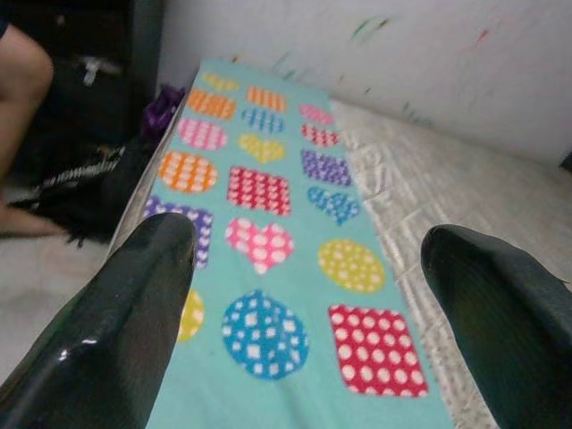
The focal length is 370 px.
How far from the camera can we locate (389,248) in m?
0.77

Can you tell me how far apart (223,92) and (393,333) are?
2.745 feet

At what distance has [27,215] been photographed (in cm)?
94.3

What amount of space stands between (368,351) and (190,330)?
26.2cm

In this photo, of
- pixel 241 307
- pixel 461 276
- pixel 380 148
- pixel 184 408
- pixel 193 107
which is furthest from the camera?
pixel 380 148

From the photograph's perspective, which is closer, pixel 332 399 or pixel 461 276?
pixel 461 276

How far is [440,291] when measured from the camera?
0.10 metres

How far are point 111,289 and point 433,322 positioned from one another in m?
0.67

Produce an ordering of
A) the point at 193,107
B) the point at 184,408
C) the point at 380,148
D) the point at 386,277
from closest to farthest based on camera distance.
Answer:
the point at 184,408
the point at 386,277
the point at 193,107
the point at 380,148

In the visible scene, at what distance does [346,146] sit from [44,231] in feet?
2.90

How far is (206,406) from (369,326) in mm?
284

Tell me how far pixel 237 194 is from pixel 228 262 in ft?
0.62

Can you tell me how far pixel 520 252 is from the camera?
0.08 metres

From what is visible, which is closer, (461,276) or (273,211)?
(461,276)

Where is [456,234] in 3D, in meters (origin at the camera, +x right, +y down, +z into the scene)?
(0.042, 0.005, 0.089)

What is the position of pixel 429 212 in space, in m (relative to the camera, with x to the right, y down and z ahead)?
(0.369, -0.002, 0.943)

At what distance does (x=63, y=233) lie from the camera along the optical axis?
39.63 inches

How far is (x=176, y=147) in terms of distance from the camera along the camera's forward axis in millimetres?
794

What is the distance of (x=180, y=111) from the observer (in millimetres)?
943

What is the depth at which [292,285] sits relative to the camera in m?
0.60

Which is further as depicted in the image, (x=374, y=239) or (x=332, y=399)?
(x=374, y=239)

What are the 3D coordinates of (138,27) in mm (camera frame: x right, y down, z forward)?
(-400, -497, 962)

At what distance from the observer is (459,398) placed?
530 millimetres
